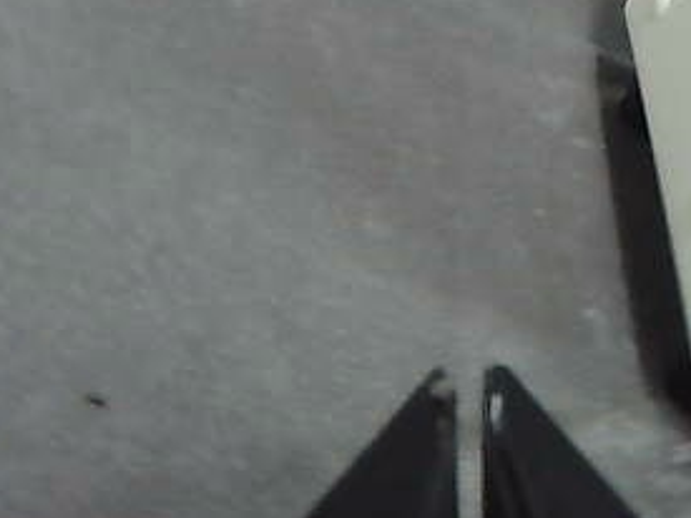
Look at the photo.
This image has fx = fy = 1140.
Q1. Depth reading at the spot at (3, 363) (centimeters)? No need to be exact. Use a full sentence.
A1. The spot at (3, 363) lies at roughly 26 cm from the camera.

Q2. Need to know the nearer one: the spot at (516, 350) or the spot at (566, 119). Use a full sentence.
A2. Depth-wise, of the spot at (516, 350) and the spot at (566, 119), the nearer is the spot at (516, 350).

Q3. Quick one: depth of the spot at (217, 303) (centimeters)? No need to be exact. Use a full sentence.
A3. Along the camera's viewing axis, the spot at (217, 303) is 29 cm out.

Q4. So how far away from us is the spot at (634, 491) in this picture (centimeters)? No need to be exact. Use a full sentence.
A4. The spot at (634, 491) has a depth from the camera of 30 cm.

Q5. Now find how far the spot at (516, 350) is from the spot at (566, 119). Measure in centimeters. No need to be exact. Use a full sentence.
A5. Taking depth into account, the spot at (566, 119) and the spot at (516, 350) are 14 cm apart.

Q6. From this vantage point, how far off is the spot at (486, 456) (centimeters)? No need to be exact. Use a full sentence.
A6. The z-distance from the camera to the spot at (486, 456) is 10 cm.

